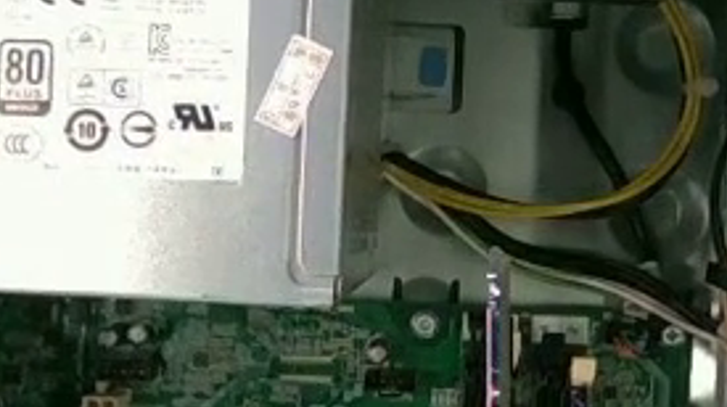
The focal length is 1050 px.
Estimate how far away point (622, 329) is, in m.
0.306
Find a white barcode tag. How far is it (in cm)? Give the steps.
Position in the image: (300, 72)
Opposite edges: (275, 128), (313, 43)
Size in pixels = √((313 - 275)² + (128 - 43)²) = 93 px
Physical size ≈ 1.5 cm
Depth = focal length × physical size / size in pixels = 1050 × 1.5 / 93 = 16.9 cm
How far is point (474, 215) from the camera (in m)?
0.300
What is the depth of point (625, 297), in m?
0.309
